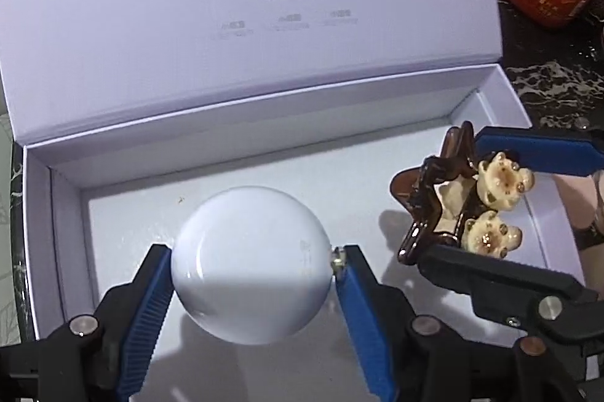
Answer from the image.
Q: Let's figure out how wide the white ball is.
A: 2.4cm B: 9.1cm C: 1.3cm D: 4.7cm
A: D
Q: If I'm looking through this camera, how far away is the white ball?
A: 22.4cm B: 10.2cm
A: B
